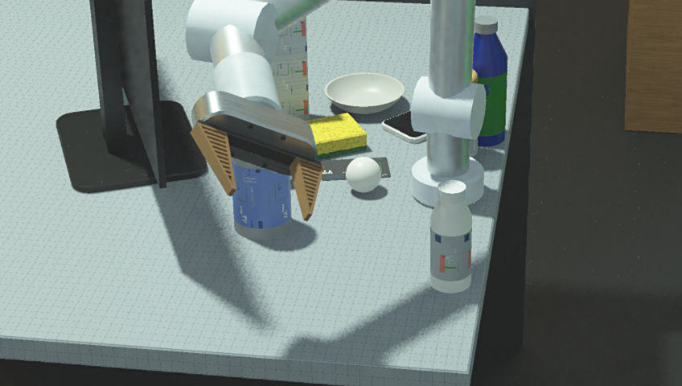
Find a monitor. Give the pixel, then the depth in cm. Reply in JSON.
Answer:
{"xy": [105, 133], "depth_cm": 205.6}

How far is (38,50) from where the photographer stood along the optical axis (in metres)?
2.377

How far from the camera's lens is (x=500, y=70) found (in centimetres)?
203.1

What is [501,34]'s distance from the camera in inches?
94.33

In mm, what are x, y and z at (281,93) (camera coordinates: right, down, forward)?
(-76, -127, 2087)

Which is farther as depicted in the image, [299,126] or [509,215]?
[509,215]

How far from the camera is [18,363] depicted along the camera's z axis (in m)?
2.764

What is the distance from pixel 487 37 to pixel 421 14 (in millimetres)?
462

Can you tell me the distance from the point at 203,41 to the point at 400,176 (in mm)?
492

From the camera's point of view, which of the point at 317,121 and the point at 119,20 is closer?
the point at 119,20

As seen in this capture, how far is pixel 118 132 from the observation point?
204.8cm

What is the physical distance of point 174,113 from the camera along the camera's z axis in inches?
84.86

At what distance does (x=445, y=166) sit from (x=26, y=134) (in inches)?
22.66

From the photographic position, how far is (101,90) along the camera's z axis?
202.5 cm

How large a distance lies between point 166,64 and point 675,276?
44.45 inches

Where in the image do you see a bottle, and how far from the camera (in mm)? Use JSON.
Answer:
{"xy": [450, 239], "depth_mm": 1736}

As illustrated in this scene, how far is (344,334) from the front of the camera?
1.701 m

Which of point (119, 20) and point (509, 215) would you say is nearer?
point (119, 20)

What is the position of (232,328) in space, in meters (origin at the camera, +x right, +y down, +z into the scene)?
(-0.114, 0.143, 1.715)
